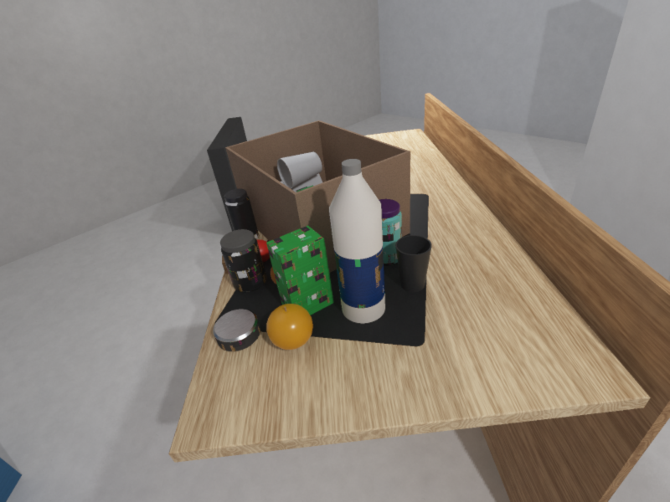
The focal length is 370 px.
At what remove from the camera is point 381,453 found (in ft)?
4.387

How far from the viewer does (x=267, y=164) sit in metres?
1.083

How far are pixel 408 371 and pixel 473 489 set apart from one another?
2.948ft

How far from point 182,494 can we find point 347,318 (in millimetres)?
1073

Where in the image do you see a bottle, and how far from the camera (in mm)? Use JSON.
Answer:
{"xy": [358, 246], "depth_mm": 614}

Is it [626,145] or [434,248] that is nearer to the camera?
[434,248]

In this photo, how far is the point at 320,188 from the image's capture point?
0.740 metres

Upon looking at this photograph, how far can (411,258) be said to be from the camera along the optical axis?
28.02 inches

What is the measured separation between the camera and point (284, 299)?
2.442 feet

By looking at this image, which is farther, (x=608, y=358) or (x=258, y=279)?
(x=258, y=279)

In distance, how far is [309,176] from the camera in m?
1.045

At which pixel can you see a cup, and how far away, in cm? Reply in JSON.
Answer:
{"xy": [298, 168], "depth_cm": 100.6}

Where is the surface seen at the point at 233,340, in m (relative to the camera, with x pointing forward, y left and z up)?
(0.673, 0.186, -0.163)

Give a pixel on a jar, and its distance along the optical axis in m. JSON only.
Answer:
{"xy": [240, 211], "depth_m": 0.938}

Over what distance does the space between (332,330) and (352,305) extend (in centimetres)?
6.3

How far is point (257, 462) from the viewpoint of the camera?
1.360 meters

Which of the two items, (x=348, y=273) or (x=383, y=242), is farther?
(x=383, y=242)

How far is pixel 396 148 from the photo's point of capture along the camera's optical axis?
0.861 meters

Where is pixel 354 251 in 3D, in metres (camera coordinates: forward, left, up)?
(0.620, -0.033, -0.001)

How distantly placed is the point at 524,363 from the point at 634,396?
146mm

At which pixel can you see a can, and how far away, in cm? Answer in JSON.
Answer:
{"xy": [237, 330], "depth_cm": 69.0}
